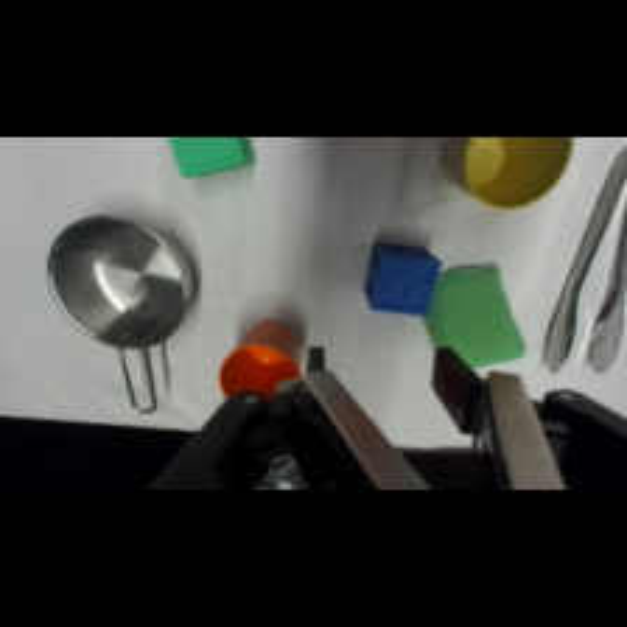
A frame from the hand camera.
distance camera to the blue cube located at (401, 278) - 32.0 centimeters
sensor-to-point (432, 211) distance - 34.4 centimeters
estimated 3D distance, the blue cube located at (401, 278) to point (452, 275) - 7.2 centimeters
point (141, 373) camera range - 42.0 centimeters
real distance point (432, 211) to point (424, 264) - 6.8 centimeters
further back: point (303, 284) or point (424, 264) - Point (303, 284)
